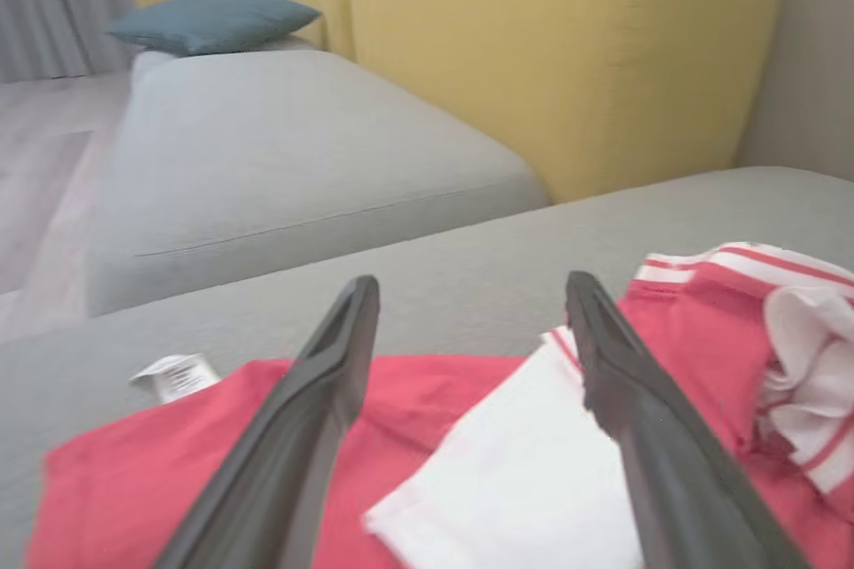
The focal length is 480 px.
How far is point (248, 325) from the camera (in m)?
0.306
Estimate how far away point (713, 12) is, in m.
0.587
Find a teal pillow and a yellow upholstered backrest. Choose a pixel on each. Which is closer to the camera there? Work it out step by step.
Teal pillow: pixel (220, 22), depth ≈ 137.0 cm
Yellow upholstered backrest: pixel (567, 15), depth ≈ 62.1 cm
Comparison: 62.1 < 137.0
Closer: yellow upholstered backrest
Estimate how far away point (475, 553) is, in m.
0.157
